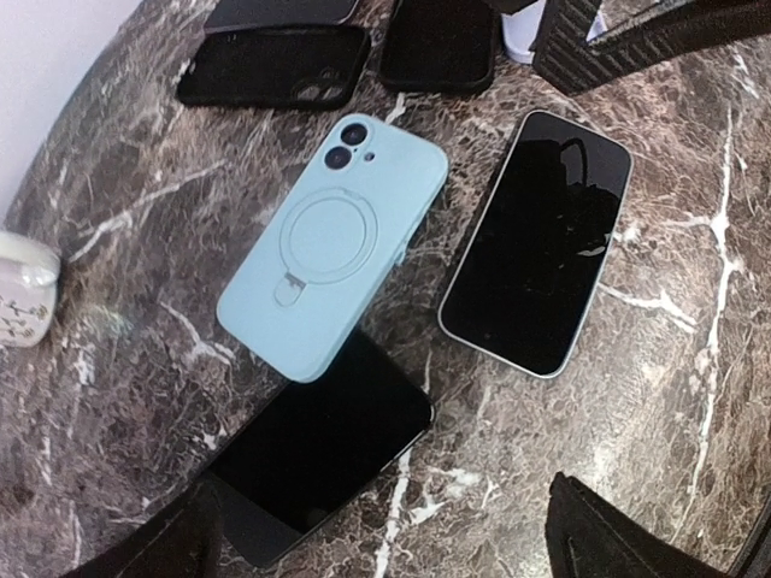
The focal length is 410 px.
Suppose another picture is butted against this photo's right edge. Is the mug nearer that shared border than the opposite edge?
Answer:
no
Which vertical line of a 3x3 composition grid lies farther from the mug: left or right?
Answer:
right
